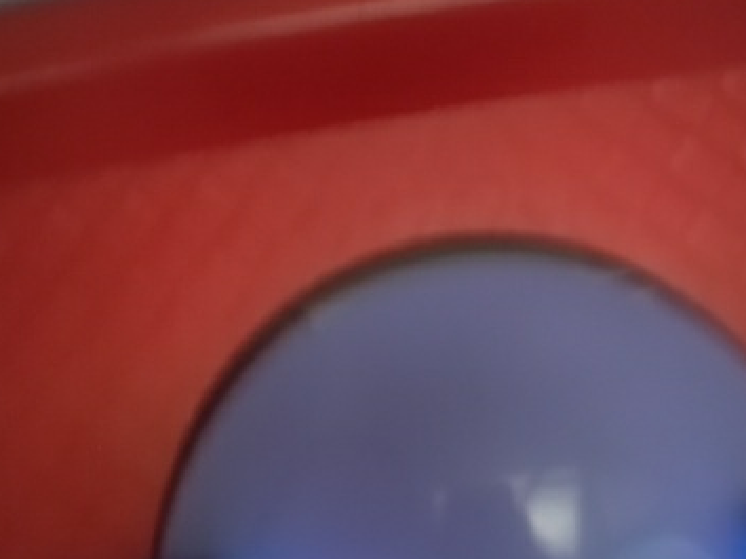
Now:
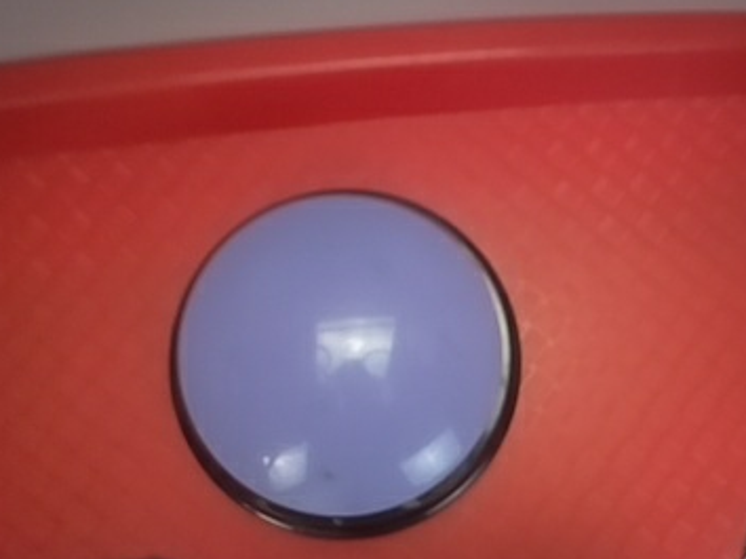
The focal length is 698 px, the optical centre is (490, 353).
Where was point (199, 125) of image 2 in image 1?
[190, 126]
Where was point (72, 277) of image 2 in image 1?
out of view
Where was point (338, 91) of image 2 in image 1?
[448, 38]
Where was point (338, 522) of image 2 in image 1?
out of view
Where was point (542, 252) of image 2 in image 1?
out of view
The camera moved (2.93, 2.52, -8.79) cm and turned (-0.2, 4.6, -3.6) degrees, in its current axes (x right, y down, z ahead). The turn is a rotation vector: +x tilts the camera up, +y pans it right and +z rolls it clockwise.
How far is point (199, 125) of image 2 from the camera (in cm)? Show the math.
In image 1: (190, 126)
Lens distortion: small
With the camera's turn undone = (190, 126) rotated by (0.2, -4.6, 3.6) degrees = (137, 94)
Disparity in x = 137 − 199 = -62 px
Pixels from centre = 137 − 490 = -353 px
Depth = (focal length × move right − pixels from centre × move ahead) ÷ disparity = (698 × 2.93 − (-353) × (-8.79)) ÷ (-62) = (2045.14 − 3102.87) ÷ (-62) = -1057.73 ÷ (-62) = 17.1 cm
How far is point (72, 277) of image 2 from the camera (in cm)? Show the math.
In image 1: out of view, so can't triangulate
Depth by eye ≈ 17.4 cm
